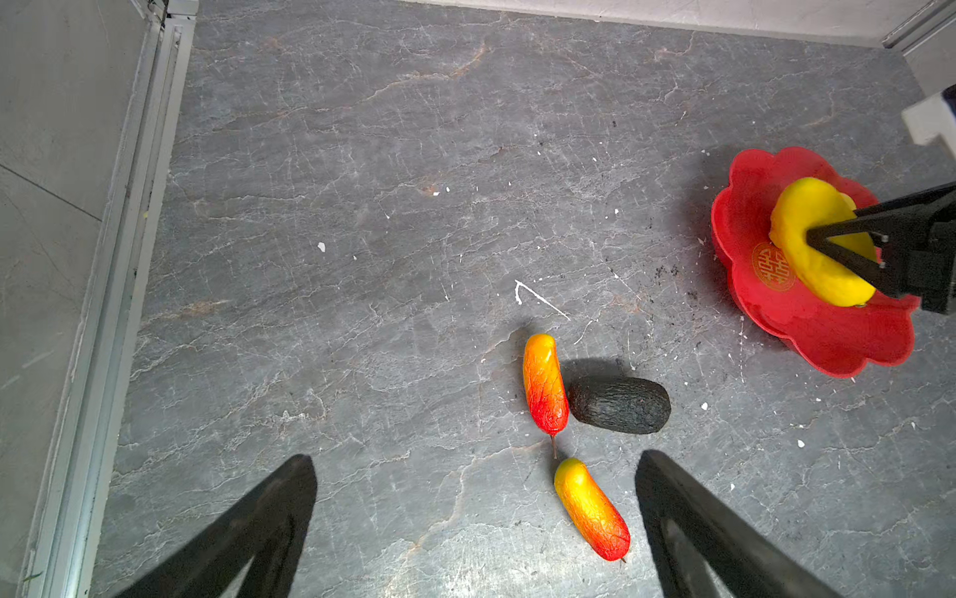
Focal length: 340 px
Give the two-axis move, ignoring depth, that centers the gripper on the yellow fruit at (811, 204). -> Move the gripper 329 millimeters right and 10 millimeters up.
How far must the arm move sideways so the gripper is aligned with the orange-red fruit at (549, 409)? -> 66 millimeters right or so.
how far do the fingers have to go forward to get to the yellow fruit at (811, 204) -> 258 millimeters along the approach axis.
After going 220 millimeters forward, am I still short of the orange-red fruit at (549, 409)? (Y/N) -> N
